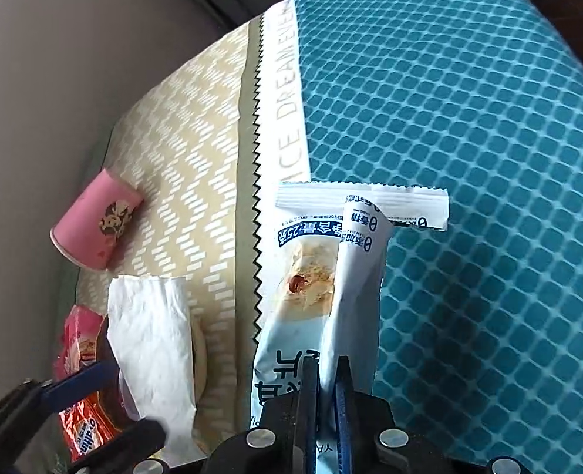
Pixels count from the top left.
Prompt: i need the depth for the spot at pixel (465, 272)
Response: 0.151 m.

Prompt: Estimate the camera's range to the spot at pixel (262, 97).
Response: 0.289 m.

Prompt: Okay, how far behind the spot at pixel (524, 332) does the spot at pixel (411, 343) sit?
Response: 0.028 m.

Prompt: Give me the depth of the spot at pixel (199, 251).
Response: 0.264 m.

